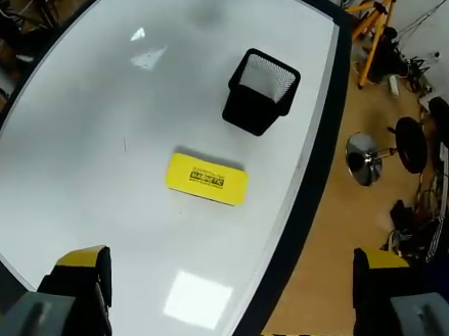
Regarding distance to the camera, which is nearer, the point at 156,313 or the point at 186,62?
the point at 156,313

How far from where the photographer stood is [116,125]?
308 mm

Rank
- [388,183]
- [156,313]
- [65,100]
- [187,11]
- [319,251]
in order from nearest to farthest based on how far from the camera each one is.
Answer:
[156,313], [65,100], [187,11], [319,251], [388,183]

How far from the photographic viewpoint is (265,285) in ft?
0.99

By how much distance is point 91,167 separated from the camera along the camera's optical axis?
292mm

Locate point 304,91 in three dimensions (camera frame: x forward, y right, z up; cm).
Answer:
(36.6, 15.1, 14.3)

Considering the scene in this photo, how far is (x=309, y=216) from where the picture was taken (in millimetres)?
332

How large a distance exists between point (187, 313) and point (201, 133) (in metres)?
0.28

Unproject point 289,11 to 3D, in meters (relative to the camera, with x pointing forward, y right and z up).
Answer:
(0.407, 0.157, 0.381)

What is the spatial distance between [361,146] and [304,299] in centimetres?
107.7

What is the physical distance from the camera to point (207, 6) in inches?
14.78

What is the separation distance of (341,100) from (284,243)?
11.81 inches

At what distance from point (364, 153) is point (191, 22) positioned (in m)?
1.39

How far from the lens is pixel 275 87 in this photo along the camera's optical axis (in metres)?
0.29

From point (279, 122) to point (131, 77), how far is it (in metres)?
0.27

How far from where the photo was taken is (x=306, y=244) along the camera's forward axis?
3.689 feet

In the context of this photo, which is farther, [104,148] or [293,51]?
[293,51]

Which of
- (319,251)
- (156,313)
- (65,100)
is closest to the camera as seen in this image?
(156,313)

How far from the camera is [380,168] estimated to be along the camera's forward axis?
4.098ft

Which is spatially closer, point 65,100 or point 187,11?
point 65,100

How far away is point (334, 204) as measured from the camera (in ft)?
3.90

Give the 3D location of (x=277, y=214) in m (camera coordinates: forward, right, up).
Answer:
(0.320, 0.081, -0.073)

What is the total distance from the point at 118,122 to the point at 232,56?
0.755ft
